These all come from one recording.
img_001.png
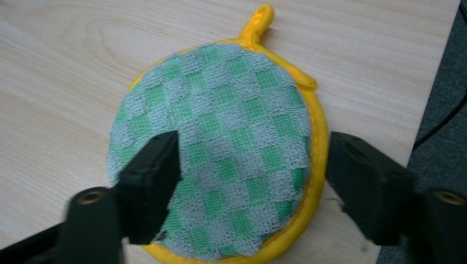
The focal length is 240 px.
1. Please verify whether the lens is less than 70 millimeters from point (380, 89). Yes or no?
no
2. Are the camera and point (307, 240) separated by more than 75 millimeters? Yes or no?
yes
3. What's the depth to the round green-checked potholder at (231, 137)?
In camera coordinates, the round green-checked potholder at (231, 137) has a depth of 115 millimeters.
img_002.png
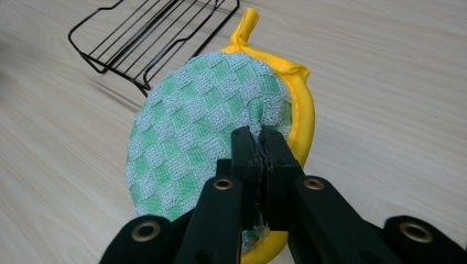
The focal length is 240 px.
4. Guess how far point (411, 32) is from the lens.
Seen from the camera, point (411, 32) lies at a depth of 282 millimeters.
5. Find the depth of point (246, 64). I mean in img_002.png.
Relative to the camera, point (246, 64) sits at a depth of 122 millimeters.
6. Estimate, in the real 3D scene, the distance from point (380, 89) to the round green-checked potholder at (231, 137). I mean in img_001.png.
In the real scene, point (380, 89) and the round green-checked potholder at (231, 137) are separated by 90 millimeters, point to point.
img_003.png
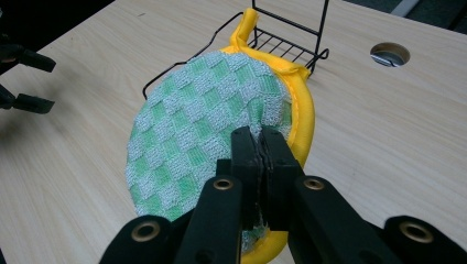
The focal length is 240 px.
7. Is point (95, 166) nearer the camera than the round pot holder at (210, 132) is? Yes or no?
no
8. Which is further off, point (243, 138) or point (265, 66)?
Of point (243, 138) and point (265, 66), the one with the larger depth is point (265, 66).
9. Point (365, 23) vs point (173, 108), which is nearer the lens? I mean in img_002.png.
When point (365, 23) and point (173, 108) are compared by distance to the camera, the closer is point (173, 108).
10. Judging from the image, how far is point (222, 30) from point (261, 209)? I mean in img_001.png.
The distance from point (222, 30) to point (261, 209) is 116 millimeters.
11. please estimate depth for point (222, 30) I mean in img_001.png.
Seen from the camera, point (222, 30) lies at a depth of 158 millimeters.
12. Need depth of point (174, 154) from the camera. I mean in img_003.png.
The camera sees point (174, 154) at a depth of 128 millimeters.
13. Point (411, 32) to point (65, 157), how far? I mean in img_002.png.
The 3D distance between point (411, 32) and point (65, 157) comes to 438 millimeters.
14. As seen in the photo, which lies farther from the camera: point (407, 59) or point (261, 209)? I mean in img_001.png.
Of point (407, 59) and point (261, 209), the one with the larger depth is point (407, 59).
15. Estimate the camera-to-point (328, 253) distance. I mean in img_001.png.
The distance between the lens and point (328, 253) is 122 millimeters.
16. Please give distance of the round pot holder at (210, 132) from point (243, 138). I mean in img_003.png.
Measured in 3D, the distance from the round pot holder at (210, 132) to point (243, 138) is 30 millimeters.
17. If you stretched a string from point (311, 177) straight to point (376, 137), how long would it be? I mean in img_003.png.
The distance from point (311, 177) to point (376, 137) is 247 millimeters.
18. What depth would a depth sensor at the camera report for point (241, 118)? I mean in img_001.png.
Seen from the camera, point (241, 118) lies at a depth of 118 millimeters.
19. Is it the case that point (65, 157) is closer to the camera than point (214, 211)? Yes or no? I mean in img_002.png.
no
